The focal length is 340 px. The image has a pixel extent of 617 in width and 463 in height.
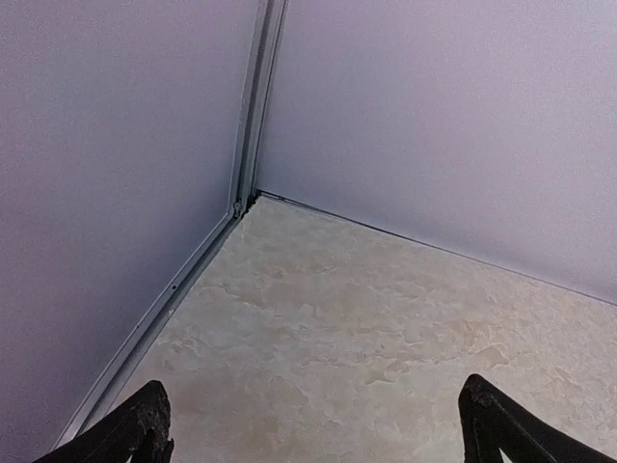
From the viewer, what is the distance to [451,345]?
32.7 cm

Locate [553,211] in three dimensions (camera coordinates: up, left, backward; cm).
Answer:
(3.2, -38.6, -44.3)

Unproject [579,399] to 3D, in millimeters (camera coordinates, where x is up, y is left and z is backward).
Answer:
(-195, -315, -275)

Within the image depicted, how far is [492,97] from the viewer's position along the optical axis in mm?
389

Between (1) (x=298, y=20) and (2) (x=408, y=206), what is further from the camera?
(2) (x=408, y=206)

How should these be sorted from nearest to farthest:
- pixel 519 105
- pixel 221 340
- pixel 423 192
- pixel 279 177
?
pixel 221 340
pixel 519 105
pixel 423 192
pixel 279 177

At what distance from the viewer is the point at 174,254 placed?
1.168 feet

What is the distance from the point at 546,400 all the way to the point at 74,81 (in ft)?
1.60

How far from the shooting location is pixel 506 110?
1.285ft

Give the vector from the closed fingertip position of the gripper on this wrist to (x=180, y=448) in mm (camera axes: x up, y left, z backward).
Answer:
(-100, 91, -99)

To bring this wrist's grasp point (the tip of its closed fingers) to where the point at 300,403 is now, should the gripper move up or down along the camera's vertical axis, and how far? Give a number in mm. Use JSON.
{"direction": "down", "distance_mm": 84}

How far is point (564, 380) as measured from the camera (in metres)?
0.30

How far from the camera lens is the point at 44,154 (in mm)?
146

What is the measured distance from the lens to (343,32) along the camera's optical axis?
1.279 feet

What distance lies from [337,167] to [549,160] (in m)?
0.32

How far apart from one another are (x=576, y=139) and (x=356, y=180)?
349 millimetres

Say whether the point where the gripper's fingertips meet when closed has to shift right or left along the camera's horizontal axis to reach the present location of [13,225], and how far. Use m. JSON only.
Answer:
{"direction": "left", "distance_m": 0.161}

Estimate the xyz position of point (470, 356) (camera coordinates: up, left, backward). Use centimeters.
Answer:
(-13.2, -17.1, -31.8)

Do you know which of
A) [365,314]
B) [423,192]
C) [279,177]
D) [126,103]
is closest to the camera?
[126,103]

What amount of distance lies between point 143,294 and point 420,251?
365 mm

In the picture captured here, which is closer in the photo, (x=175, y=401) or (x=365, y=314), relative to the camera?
(x=175, y=401)

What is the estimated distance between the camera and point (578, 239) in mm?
452

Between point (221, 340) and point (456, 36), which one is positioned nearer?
point (221, 340)

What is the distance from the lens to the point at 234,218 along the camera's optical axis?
49.2 centimetres

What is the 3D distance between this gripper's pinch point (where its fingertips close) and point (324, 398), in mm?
181

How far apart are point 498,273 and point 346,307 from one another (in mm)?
278

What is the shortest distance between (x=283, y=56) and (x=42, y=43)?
13.84 inches
